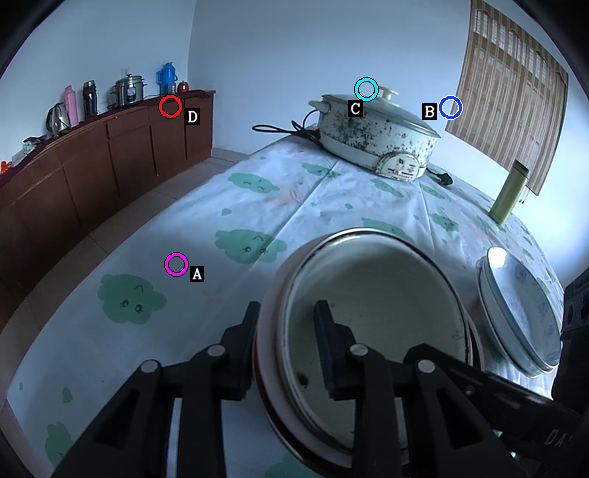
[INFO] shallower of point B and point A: point A
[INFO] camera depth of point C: 52.9 inches
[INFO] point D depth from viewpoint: 55.8 inches
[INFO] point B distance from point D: 89.8 inches
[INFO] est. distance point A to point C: 73.7 inches
